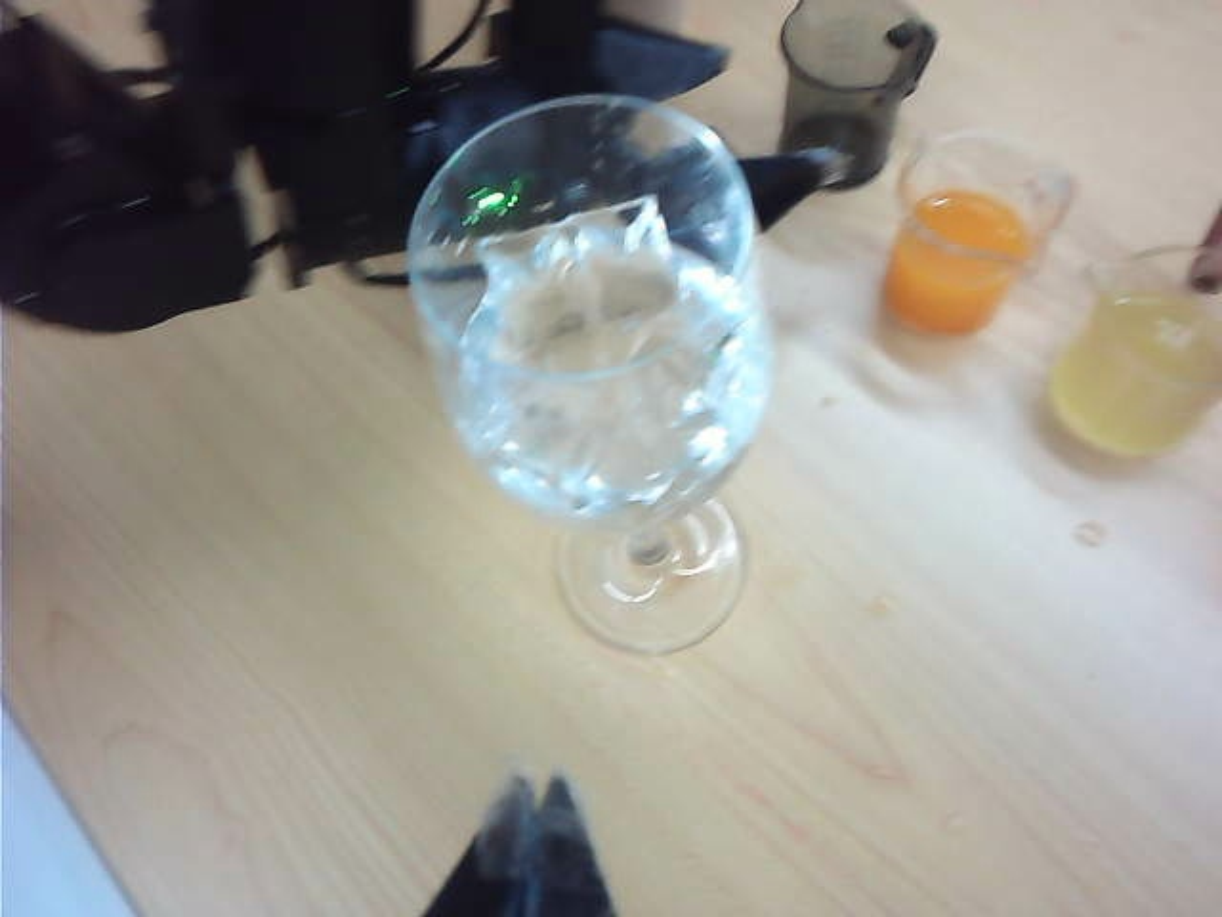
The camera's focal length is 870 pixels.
* **depth at the cup @ (x=982, y=199):** 35 centimetres
* **the cup @ (x=982, y=199) grasp width:** 6 centimetres
